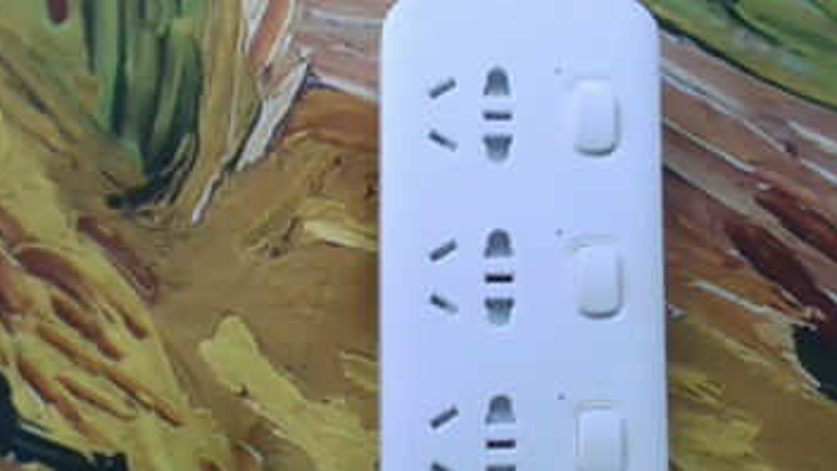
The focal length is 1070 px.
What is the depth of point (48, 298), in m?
0.289
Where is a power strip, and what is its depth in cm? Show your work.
Pixel: (524, 465)
Endpoints: (381, 308), (662, 308)
Apparent size = 662 − 381 = 281 px
True size ≈ 6.6 cm
Depth = focal length × true size ÷ apparent size = 1070 × 6.6 ÷ 281 = 25.1 cm
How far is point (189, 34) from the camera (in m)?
0.297
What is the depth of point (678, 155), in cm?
31.1
